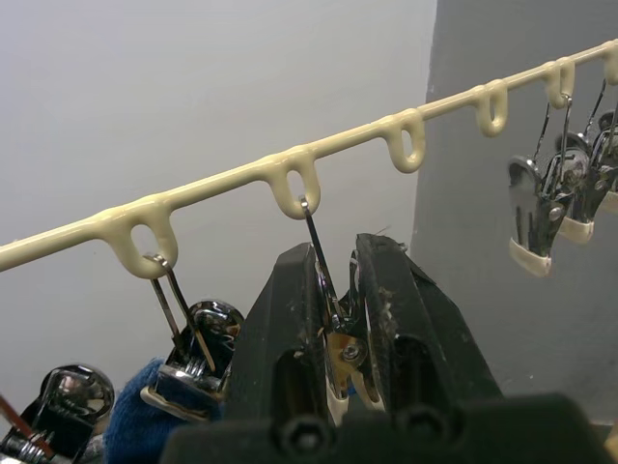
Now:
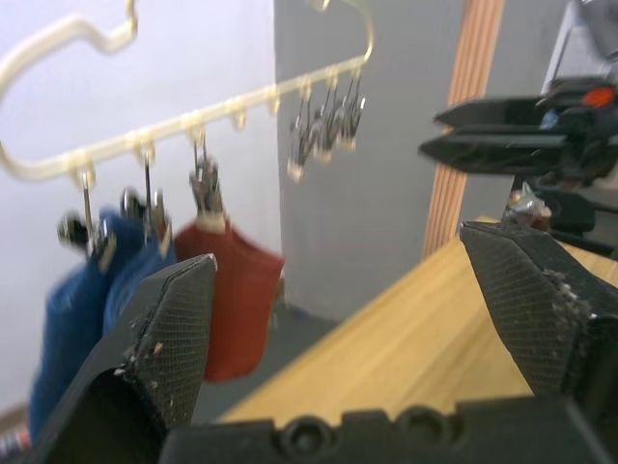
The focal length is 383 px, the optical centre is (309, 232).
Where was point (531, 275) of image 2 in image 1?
on the gripper
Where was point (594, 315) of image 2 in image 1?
on the gripper
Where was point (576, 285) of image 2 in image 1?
on the gripper
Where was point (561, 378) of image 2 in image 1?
on the gripper
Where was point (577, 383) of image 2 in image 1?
on the gripper
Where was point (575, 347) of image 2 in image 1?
on the gripper
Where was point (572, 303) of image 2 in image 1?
on the gripper
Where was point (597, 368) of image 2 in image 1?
on the gripper
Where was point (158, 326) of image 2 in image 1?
on the gripper
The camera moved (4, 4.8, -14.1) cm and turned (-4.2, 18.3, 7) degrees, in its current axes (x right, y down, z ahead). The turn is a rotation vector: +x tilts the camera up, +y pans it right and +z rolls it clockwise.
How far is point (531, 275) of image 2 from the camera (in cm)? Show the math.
Match in image 1: it moves with the camera, so can't triangulate
Depth ≈ 7.3 cm
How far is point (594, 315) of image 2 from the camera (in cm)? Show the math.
Match in image 1: it moves with the camera, so can't triangulate
Depth ≈ 6.0 cm
